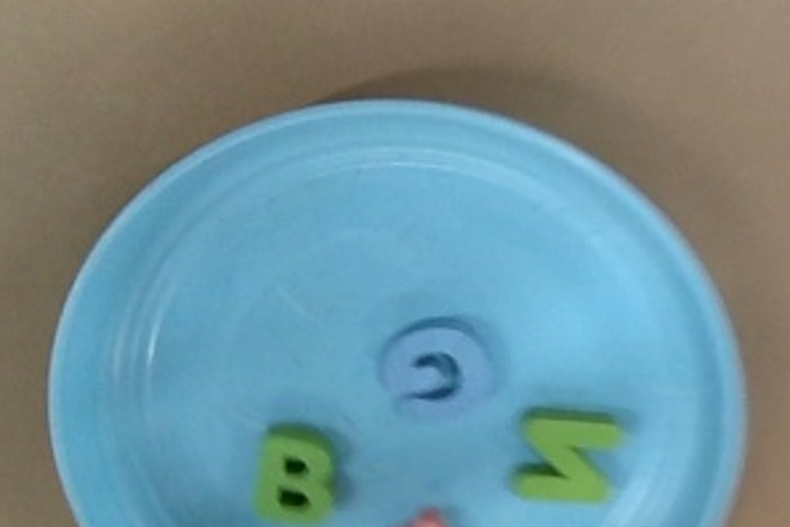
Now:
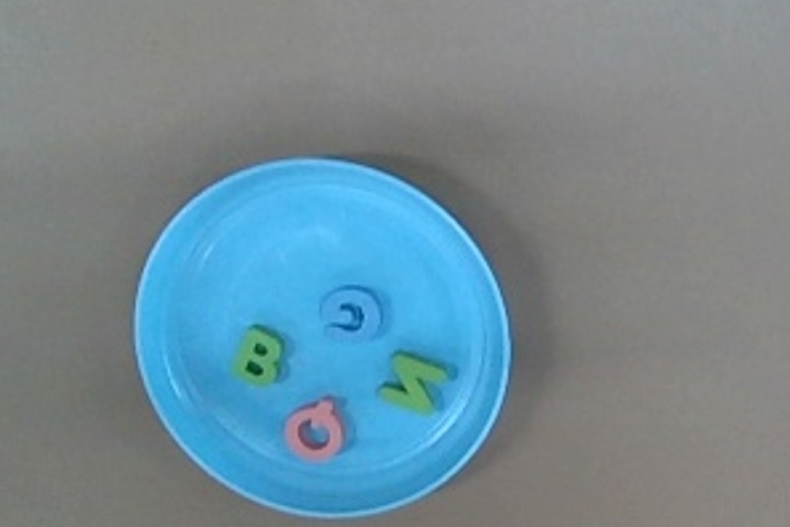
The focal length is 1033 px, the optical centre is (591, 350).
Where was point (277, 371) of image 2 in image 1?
[332, 492]
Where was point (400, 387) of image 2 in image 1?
[546, 468]
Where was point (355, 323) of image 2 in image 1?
[446, 384]
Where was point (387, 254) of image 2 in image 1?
[473, 250]
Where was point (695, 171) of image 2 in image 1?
out of view
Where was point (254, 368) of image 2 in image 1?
[291, 498]
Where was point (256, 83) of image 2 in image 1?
out of view
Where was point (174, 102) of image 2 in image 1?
[13, 66]
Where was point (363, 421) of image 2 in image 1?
out of view
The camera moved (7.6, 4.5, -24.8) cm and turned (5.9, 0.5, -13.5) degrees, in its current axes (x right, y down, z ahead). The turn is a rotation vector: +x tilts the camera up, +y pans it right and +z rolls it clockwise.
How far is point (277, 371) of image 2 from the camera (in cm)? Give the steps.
In image 1: (332, 492)
Lens distortion: small
Corrected for the turn = (332, 492) rotated by (-5.9, -0.5, 13.5) degrees = (279, 534)
Parallax in y = 534 - 371 = 163 px
Pixels from centre = 534 - 350 = 184 px
Depth = (focal length * move down - pixels from centre * move ahead) / parallax = (1033 * 4.5 - 184 * (-24.8)) / 163 = (4648.5 - (-4563.2)) / 163 = 9211.7 / 163 = 56.5 cm
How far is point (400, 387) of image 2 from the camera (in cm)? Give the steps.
In image 1: (546, 468)
Lens distortion: small
Corrected for the turn = (546, 468) rotated by (-5.9, -0.5, 13.5) degrees = (497, 561)
Parallax in y = 561 - 387 = 174 px
Pixels from centre = 561 - 350 = 211 px
Depth = (focal length * move down - pixels from centre * move ahead) / parallax = (1033 * 4.5 - 211 * (-24.8)) / 174 = (4648.5 - (-5232.8)) / 174 = 9881.3 / 174 = 56.8 cm
